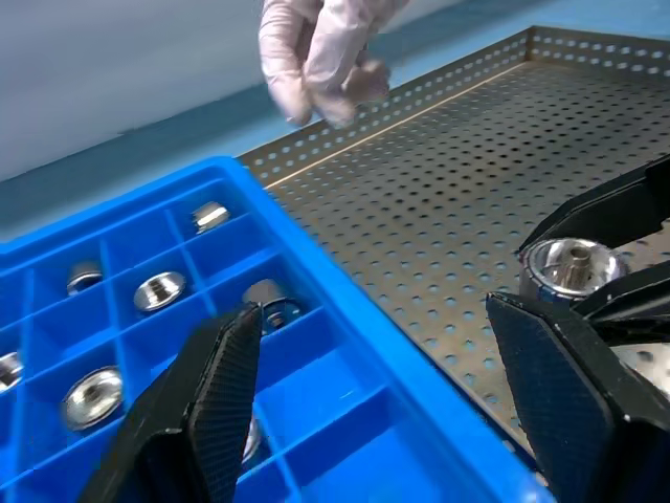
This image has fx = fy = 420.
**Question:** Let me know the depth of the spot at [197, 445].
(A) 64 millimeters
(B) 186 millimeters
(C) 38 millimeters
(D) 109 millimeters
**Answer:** A

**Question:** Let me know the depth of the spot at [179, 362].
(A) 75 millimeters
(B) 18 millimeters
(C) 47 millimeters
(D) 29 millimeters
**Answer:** A

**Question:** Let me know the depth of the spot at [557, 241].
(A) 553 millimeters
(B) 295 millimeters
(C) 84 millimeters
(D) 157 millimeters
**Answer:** D

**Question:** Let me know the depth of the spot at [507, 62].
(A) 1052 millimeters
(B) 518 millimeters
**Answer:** B

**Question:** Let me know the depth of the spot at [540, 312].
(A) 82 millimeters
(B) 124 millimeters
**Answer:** A

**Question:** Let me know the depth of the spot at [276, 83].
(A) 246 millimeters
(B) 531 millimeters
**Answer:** A

